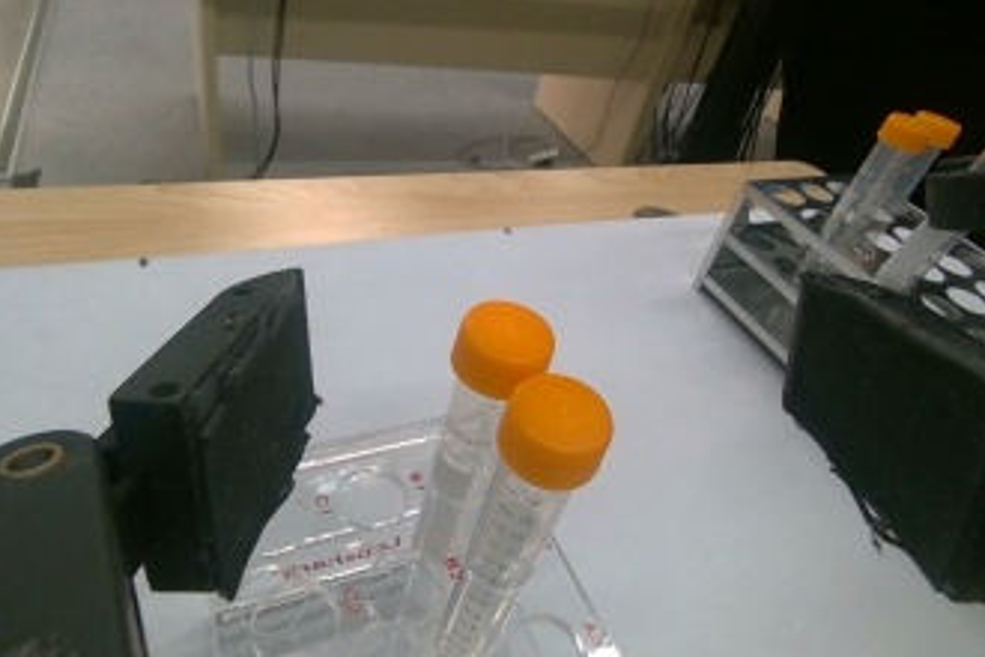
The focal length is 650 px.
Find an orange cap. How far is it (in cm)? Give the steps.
Pixel: (556, 428)
Endpoints: (534, 484), (576, 379)
Apparent span = sqrt((576 - 534)^2 + (484 - 379)^2) = 113 px
Real span: about 2.2 cm
Distance = focal length * real span / apparent span = 650 * 2.2 / 113 = 12.7 cm
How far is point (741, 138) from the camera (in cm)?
149.9
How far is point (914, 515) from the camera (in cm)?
7.6
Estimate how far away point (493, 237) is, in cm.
38.7
